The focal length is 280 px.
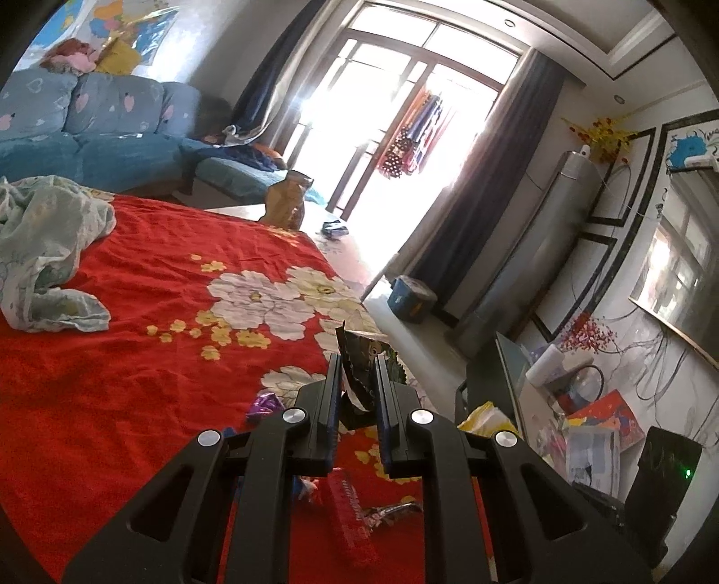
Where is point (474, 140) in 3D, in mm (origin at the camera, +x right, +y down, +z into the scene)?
(904, -1193, 1751)

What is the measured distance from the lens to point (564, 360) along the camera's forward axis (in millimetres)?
1026

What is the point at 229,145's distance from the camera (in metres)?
2.015

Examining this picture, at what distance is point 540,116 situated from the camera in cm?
150.2

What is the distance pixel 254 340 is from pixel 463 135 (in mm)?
2921

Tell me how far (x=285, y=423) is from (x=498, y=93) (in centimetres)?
280.3

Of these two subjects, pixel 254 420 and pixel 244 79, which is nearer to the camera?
pixel 254 420

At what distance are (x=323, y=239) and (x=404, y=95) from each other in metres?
1.902

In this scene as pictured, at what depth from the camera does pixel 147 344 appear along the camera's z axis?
226 millimetres

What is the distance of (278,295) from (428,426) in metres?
0.393

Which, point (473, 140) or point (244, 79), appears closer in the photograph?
point (473, 140)

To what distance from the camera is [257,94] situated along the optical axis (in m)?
1.973

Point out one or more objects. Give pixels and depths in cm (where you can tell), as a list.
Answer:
- blue box (411, 298): 193.9 cm
- pale cloth (40, 251)
- purple wrapper (265, 402): 24.8 cm
- red wrapper (351, 502): 17.7 cm
- dark foil wrapper (364, 359): 12.6 cm
- red flowered cloth (134, 368): 19.5 cm

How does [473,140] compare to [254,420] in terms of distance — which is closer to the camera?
[254,420]

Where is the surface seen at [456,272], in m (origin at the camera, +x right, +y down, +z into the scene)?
(0.798, -0.185, 2.121)

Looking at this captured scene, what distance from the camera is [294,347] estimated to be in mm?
349

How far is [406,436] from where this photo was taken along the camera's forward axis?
2.90 inches

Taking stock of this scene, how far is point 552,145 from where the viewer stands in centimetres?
156.1
